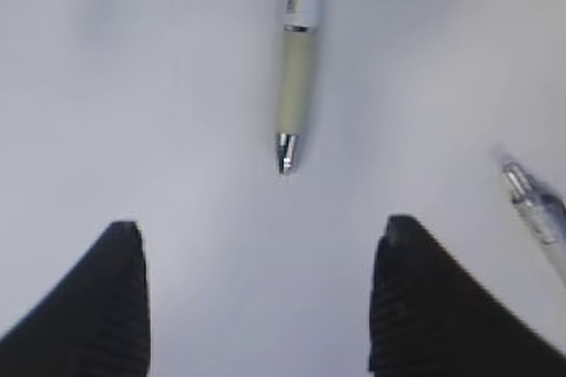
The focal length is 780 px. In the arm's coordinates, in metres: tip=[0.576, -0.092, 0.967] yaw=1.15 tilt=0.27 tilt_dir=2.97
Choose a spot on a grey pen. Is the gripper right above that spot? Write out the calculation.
Grey pen: pixel (538, 206)
Where the gripper would land: (277, 70)
Error right in the image ≈ 0.095 m
Error up in the image ≈ -0.049 m
Image right, in the arm's axes = (cos(yaw), sin(yaw)) = (cos(1.15), sin(1.15)) = (0.408, 0.913)
Image up, in the arm's axes = (-sin(yaw), cos(yaw)) = (-0.913, 0.408)
Move = error right × image right + error up × image up = 0.095 × (0.408, 0.913) + (-0.049) × (-0.913, 0.408) = (0.083, 0.067) m
New position = tip + move = (0.576, -0.092) + (0.083, 0.067) = (0.659, -0.025) m
Length of the move = √(0.083² + 0.067²) = 0.107 m
Lined up (within 0.02 m)? 0.107 ≥ 0.02, so no
